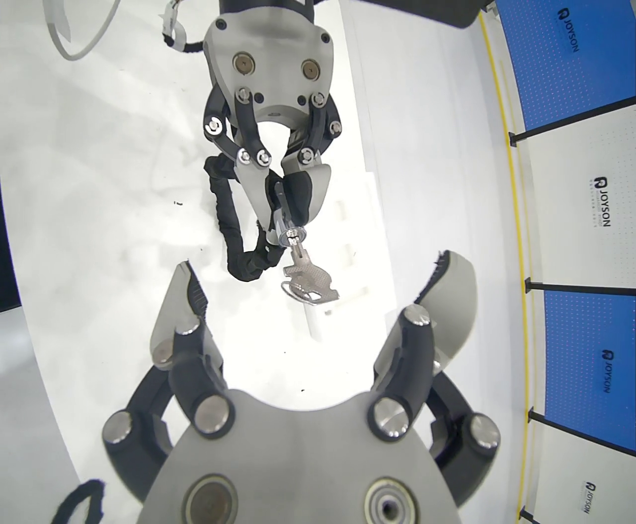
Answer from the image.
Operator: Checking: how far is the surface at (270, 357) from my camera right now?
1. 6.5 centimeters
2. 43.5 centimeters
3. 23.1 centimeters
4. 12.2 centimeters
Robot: 2
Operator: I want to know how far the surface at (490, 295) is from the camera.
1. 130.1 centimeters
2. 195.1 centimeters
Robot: 2
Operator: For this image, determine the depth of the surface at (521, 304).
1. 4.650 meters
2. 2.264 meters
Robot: 2
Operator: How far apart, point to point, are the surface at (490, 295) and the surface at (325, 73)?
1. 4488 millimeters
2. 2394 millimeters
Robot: 2
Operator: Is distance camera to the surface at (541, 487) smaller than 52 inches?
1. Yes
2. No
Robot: 2
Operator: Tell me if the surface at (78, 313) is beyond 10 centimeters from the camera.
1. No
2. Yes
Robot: 2
